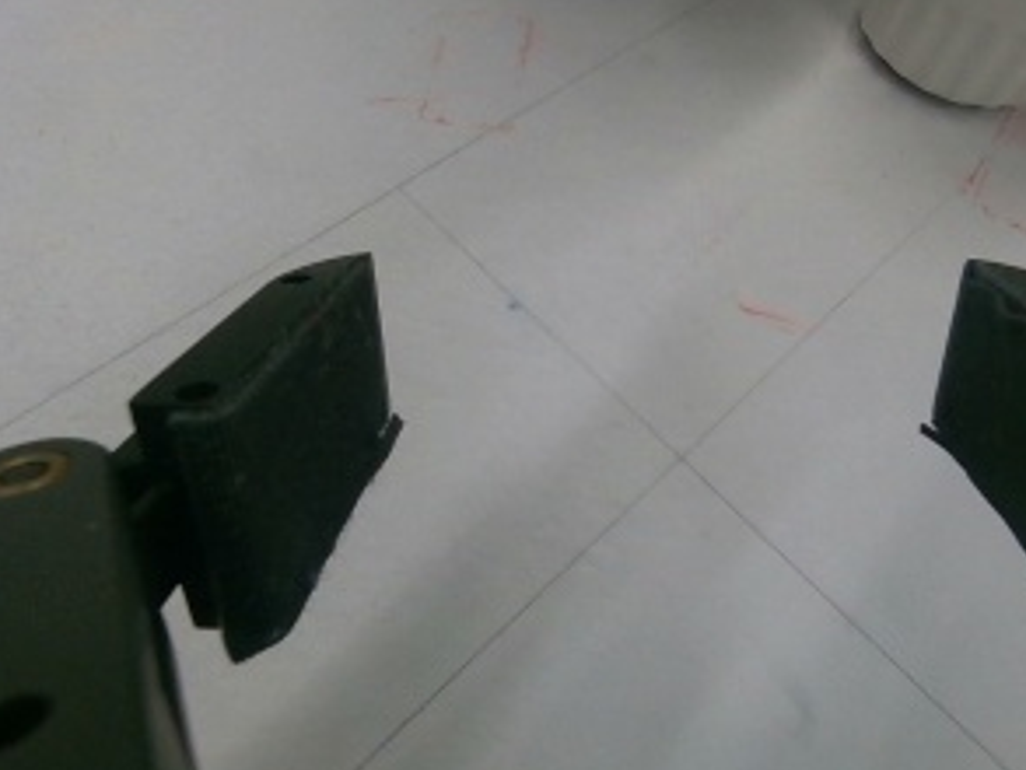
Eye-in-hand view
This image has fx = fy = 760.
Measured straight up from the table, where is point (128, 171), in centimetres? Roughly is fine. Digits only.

0

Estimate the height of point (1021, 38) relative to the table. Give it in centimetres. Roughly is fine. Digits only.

3

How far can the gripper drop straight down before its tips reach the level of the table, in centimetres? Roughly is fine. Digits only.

5

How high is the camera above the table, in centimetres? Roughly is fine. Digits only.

14

